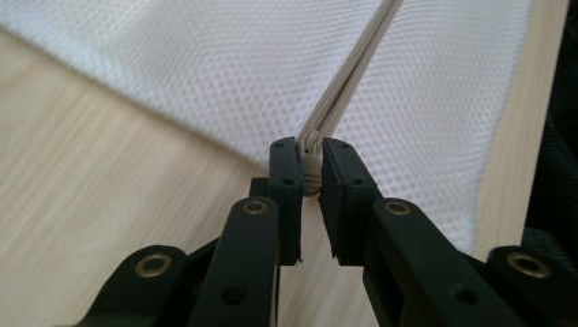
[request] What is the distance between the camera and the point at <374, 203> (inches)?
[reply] 3.0
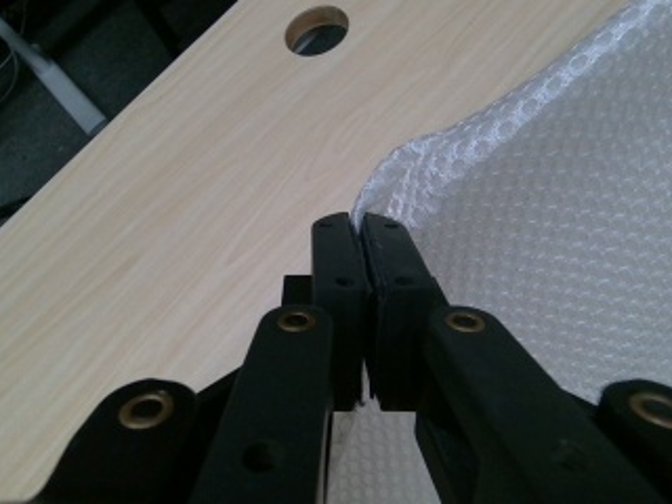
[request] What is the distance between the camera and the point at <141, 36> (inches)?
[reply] 46.1
